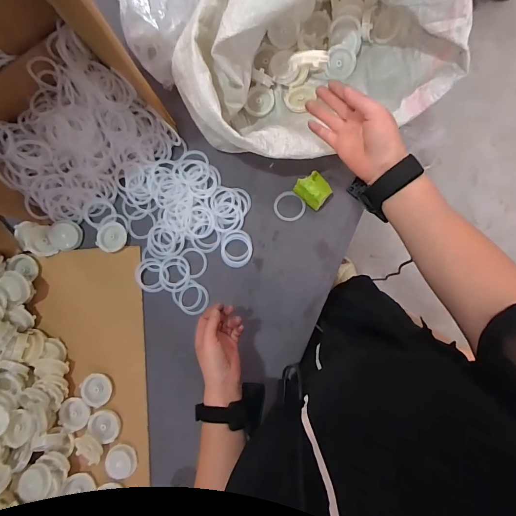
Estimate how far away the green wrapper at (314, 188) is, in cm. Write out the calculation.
Edges: (297, 179), (323, 204)
Actual size: about 6.6 cm
Apparent size = sqrt((323 - 297)^2 + (204 - 179)^2) = 36 px
Focal length: about 340 px
Depth = focal length * actual size / apparent size = 340 * 6.6 / 36 = 62.3 cm
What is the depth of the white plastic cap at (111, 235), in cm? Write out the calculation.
Edges: (96, 236), (127, 236)
Actual size: about 6.0 cm
Apparent size = 127 - 96 = 31 px
Depth = focal length * actual size / apparent size = 340 * 6.0 / 31 = 65.8 cm
